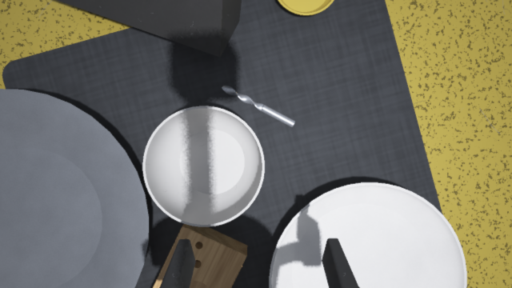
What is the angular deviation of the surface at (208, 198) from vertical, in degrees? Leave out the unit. 46
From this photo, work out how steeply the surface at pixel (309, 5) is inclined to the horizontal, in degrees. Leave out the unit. 0
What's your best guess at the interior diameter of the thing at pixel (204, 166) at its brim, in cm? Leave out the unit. 8.0
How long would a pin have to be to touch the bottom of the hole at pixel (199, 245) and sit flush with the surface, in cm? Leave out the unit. 0.8
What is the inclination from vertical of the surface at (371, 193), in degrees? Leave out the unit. 60
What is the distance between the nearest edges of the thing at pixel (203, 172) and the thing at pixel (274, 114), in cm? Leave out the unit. 2.2
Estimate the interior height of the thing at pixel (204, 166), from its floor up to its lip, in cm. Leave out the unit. 3.1
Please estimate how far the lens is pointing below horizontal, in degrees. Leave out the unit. 88
